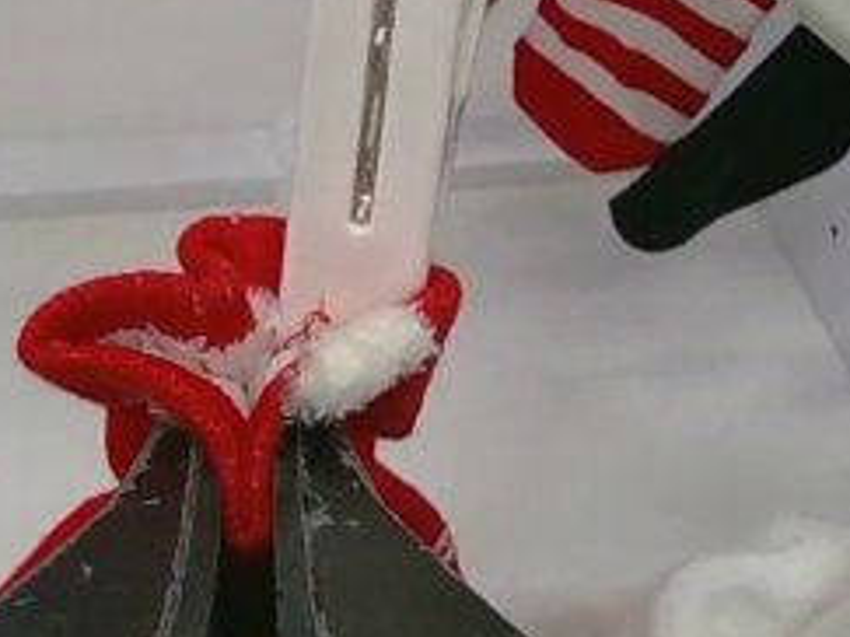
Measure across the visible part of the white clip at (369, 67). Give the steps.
Actual size ≈ 1.4 cm
Opposite edges: (306, 61), (456, 76)
Apparent size = sqrt((456 - 306)^2 + (76 - 61)^2) = 151 px
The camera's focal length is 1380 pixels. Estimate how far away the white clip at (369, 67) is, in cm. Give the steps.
Distance from the camera = focal length * actual size / apparent size = 1380 * 1.4 / 151 = 12.8 cm
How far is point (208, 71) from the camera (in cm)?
70.7
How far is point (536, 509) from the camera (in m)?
0.59
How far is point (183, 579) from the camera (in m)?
0.09
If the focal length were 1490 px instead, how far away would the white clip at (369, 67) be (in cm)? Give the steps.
Distance from the camera = focal length * actual size / apparent size = 1490 * 1.4 / 151 = 13.8 cm
